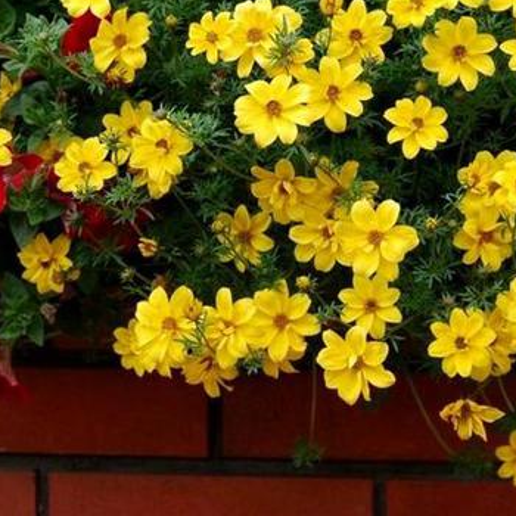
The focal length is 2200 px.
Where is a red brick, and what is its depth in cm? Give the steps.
Location: (335, 422)
Edges: (223, 419), (494, 398)
Apparent span = √((494 - 223)² + (419 - 398)²) = 272 px
Real span ≈ 18.9 cm
Depth = focal length · real span / apparent span = 2200 · 18.9 / 272 = 152.9 cm
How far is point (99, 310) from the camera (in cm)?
143.1
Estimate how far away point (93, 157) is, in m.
1.315
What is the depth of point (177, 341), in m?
1.289
